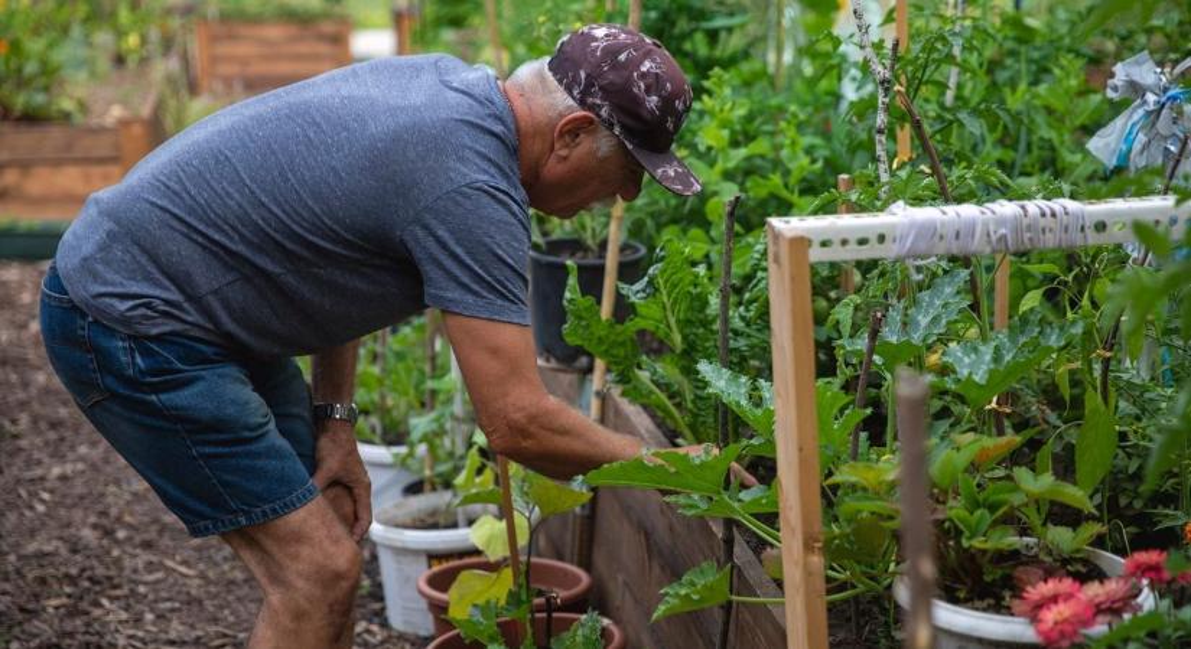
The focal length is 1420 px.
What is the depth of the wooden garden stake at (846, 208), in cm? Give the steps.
Endpoints: (845, 173), (846, 294)
Actual size ~ 24.3 cm
Size in pixels = sqrt((846 - 845)**2 + (294 - 173)**2) = 121 px
Distance = focal length * actual size / size in pixels = 1420 * 24.3 / 121 = 285.2 cm
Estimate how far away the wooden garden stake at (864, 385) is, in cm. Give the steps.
Endpoints: (878, 309), (850, 457)
Actual size ~ 21.7 cm
Size in pixels = sqrt((878 - 850)**2 + (457 - 309)**2) = 151 px
Distance = focal length * actual size / size in pixels = 1420 * 21.7 / 151 = 204.1 cm
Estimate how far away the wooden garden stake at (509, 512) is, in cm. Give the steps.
Endpoints: (500, 454), (517, 584)
Actual size ~ 26.6 cm
Size in pixels = sqrt((517 - 500)**2 + (584 - 454)**2) = 131 px
Distance = focal length * actual size / size in pixels = 1420 * 26.6 / 131 = 288.3 cm
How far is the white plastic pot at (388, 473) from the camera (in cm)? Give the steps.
Endpoints: (360, 442), (376, 512)
Actual size ~ 20.8 cm
Size in pixels = sqrt((376 - 360)**2 + (512 - 442)**2) = 72 px
Distance = focal length * actual size / size in pixels = 1420 * 20.8 / 72 = 410.2 cm
